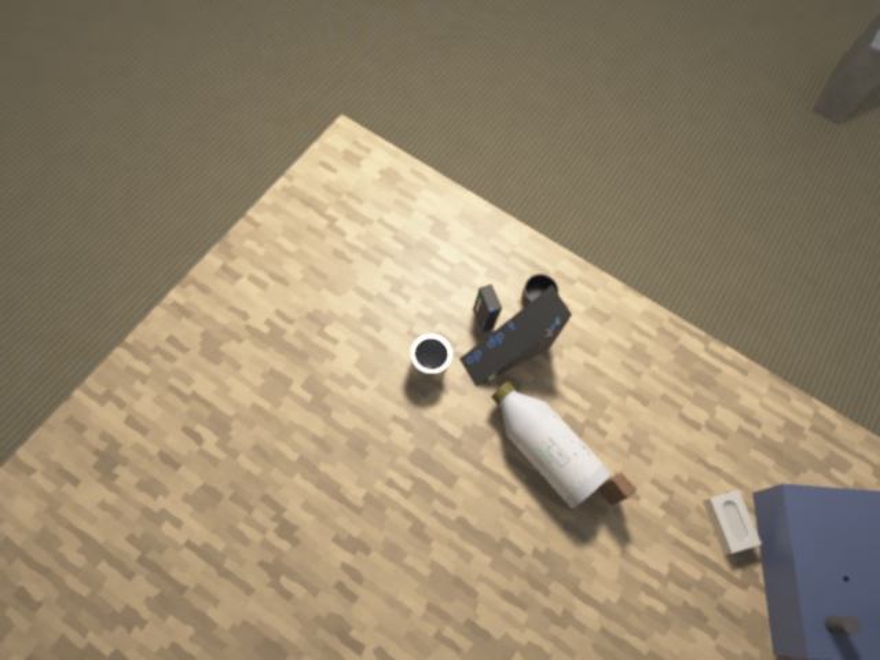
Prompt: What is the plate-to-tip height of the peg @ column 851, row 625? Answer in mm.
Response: around 31 millimetres

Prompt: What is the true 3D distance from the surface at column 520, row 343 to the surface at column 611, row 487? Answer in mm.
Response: around 203 millimetres

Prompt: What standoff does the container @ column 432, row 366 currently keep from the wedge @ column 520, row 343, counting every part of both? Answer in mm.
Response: around 18 millimetres

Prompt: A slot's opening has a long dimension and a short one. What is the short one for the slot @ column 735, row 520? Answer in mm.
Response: around 20 millimetres

